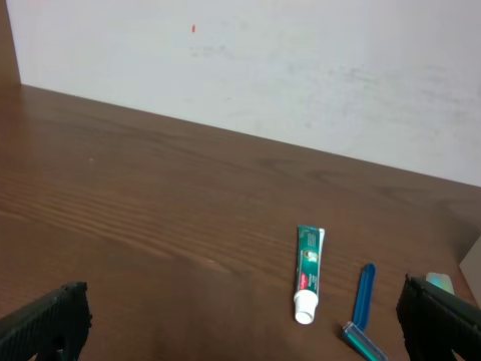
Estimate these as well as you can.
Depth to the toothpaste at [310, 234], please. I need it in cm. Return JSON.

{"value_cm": 37.2}

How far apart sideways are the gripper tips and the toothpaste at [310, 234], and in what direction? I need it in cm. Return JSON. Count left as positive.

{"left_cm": -8.2}

